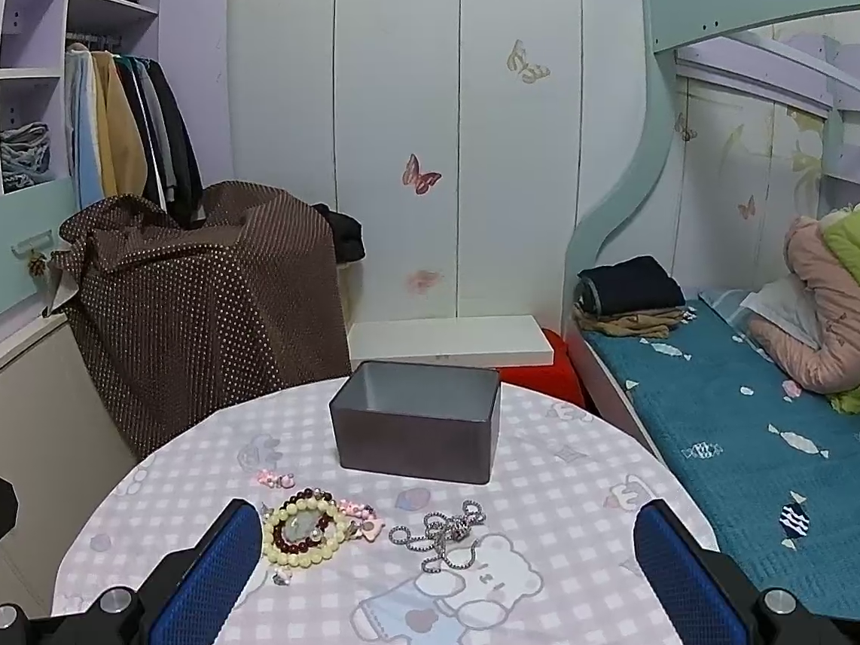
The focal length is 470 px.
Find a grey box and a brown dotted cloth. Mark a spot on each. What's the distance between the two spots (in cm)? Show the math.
Grey box: pixel (403, 418), depth: about 38.8 cm
Brown dotted cloth: pixel (185, 323), depth: about 78.9 cm
Difference in the image plane: about 48.3 cm
Depth difference = 78.9 - 38.8 = 40.1 cm
Total distance = sqrt(difference in the image plane^2 + depth difference^2) = sqrt(48.3^2 + 40.1^2) = 62.8 cm
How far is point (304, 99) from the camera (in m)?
1.25
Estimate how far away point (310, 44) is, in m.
1.16
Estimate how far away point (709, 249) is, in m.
1.50
